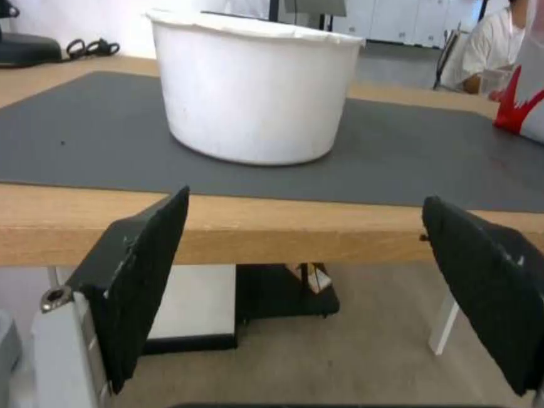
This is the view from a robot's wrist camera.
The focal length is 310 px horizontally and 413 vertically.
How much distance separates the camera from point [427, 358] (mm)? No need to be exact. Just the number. 1189
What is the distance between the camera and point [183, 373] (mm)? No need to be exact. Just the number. 1059
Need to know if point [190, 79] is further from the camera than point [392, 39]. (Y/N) N
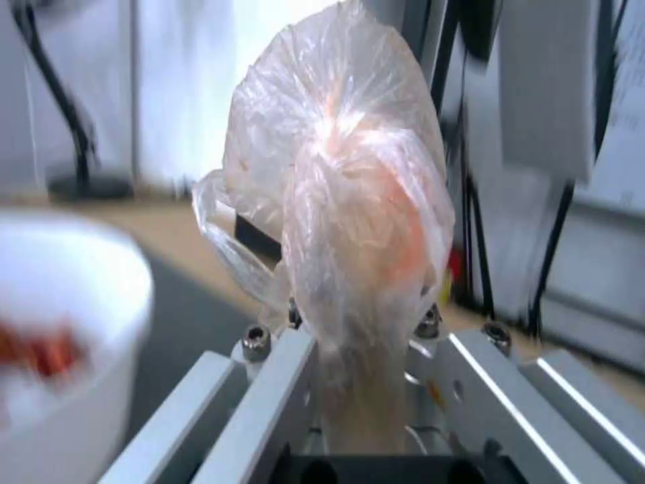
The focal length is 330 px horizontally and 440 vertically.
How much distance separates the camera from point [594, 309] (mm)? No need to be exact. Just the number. 2298
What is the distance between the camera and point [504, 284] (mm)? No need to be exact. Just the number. 2551
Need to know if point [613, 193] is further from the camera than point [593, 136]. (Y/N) Y
